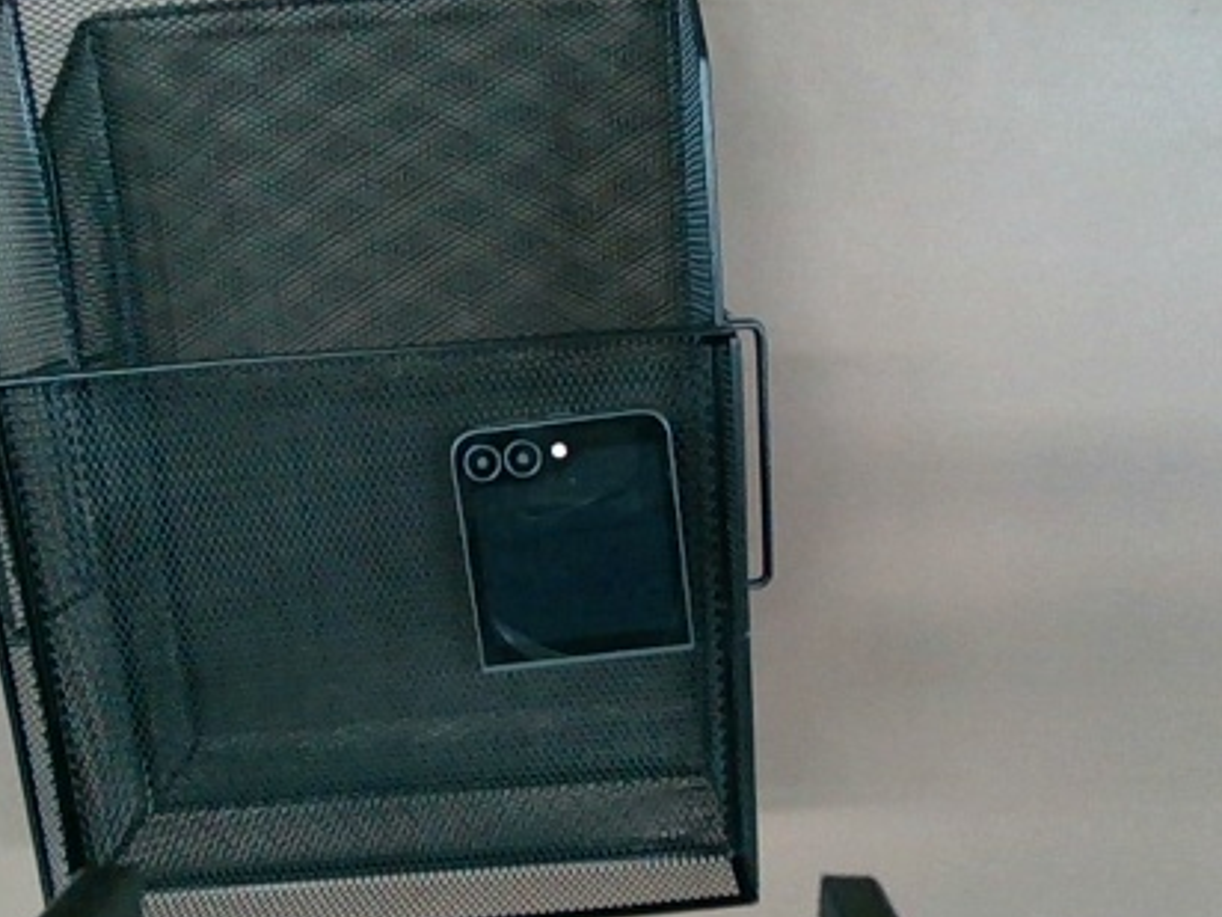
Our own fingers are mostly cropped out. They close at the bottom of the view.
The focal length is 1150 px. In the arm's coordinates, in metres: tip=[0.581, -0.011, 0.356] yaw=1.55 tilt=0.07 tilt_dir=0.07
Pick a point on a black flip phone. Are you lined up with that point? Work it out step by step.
Black flip phone: at (567, 535)
Going straight down, the gripper lands at: (524, 547)
Error right in the image: about 0.014 m
Error up in the image: about 0.003 m
Image right, in the arm's axes = (cos(yaw), sin(yaw)) = (cos(1.55), sin(1.55)) = (0.021, 1.000)
Image up, in the arm's axes = (-sin(yaw), cos(yaw)) = (-1.000, 0.021)
Move = error right * image right + error up * image up = 0.014 * (0.021, 1.000) + 0.003 * (-1.000, 0.021) = (-0.003, 0.014) m
Goal = tip + move = (0.581, -0.011) + (-0.003, 0.014) = (0.578, 0.003) m
Length of the move = sqrt((-0.003)^2 + 0.014^2) = 0.014 m
Lined up (within 0.02 m)? 0.014 < 0.02, so yes
